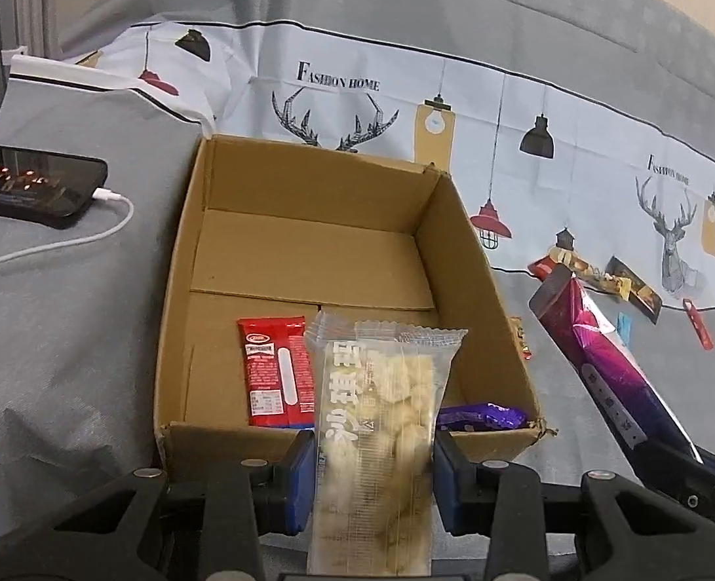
The depth of point (665, 178) minus the depth of the purple wrapper seen at (482, 415) comes out to 38.9 cm.
From the lens, point (415, 131) is about 68.8 cm away.
The real-world distance between point (218, 493) and the purple wrapper seen at (482, 415) is approximately 30.5 cm.
The distance of point (17, 288) from point (415, 131) is about 57.8 cm.
Seen from the camera, point (93, 335) lies at a depth of 28.0 cm.
The image puts point (371, 401) at a depth of 13.7 cm.
